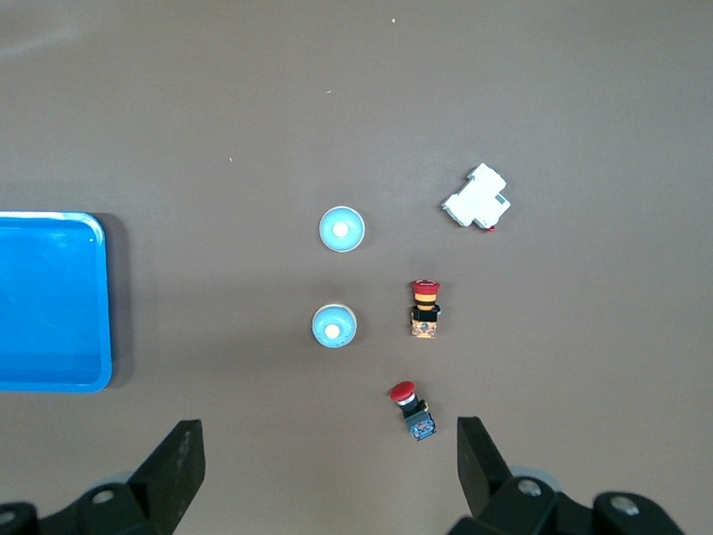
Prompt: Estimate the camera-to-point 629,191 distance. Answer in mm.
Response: 592

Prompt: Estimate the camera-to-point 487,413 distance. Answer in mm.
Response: 635

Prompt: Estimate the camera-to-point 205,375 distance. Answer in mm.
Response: 649

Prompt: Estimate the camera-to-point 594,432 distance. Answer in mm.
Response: 629

